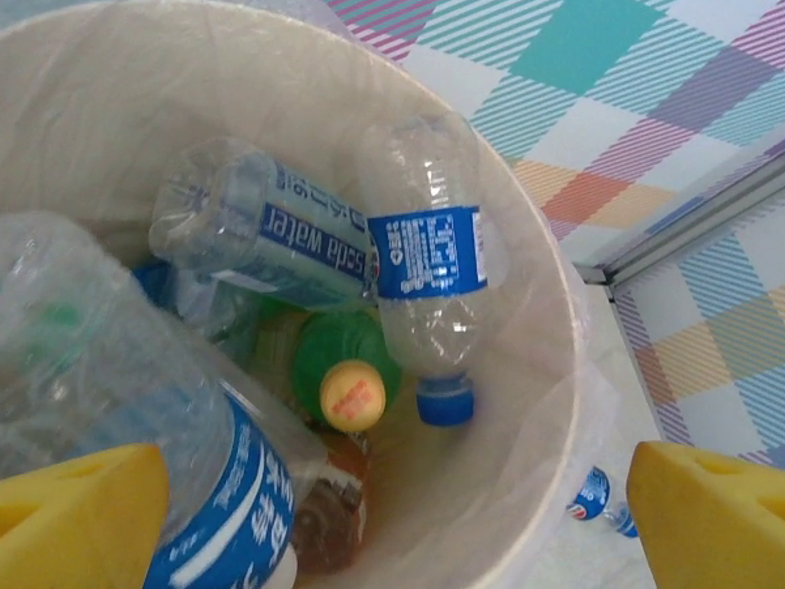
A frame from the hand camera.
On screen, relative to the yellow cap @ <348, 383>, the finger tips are lower.
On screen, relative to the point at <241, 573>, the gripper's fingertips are higher.
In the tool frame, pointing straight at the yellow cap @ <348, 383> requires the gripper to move down.
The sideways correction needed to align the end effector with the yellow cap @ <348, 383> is 2.0 cm left.
